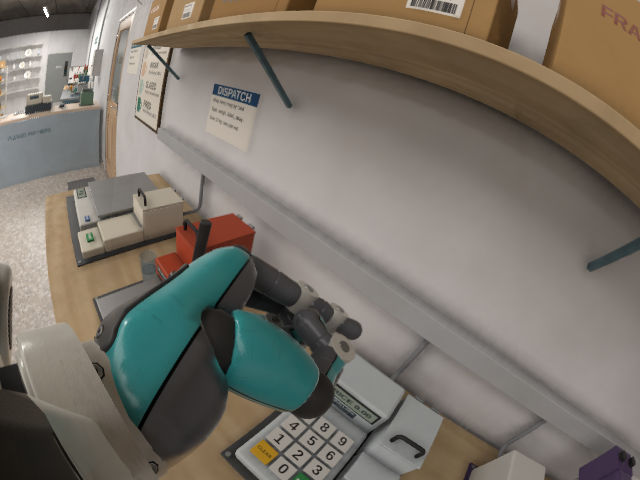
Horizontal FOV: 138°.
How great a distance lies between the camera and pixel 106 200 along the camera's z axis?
0.860m

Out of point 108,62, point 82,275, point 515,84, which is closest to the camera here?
point 515,84

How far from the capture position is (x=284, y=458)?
38.9cm

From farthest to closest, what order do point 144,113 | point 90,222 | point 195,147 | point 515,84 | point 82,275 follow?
point 144,113
point 195,147
point 90,222
point 82,275
point 515,84

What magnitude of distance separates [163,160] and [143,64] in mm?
830

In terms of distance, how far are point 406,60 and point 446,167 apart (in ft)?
0.750

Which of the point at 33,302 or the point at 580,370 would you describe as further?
the point at 33,302

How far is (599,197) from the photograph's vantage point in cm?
29.3

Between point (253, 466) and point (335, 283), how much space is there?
1.680 ft

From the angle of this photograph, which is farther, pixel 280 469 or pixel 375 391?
pixel 375 391

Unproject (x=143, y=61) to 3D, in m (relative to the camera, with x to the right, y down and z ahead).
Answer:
(-1.225, -1.239, 1.264)

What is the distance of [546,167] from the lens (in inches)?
13.95

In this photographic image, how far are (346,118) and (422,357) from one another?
63.5cm

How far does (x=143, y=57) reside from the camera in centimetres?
125.8

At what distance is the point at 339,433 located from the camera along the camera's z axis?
463 millimetres

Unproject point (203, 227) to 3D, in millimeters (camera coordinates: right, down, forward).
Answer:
(-250, -27, 533)

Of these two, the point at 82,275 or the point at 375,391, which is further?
the point at 82,275

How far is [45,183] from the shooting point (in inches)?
82.79

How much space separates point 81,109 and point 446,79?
4.160 metres

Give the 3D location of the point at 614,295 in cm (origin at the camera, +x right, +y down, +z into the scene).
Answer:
(60.2, 11.4, 29.2)

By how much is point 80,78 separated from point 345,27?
6.248m

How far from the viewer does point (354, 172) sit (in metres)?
0.613

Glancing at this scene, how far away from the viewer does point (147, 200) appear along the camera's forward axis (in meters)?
0.830
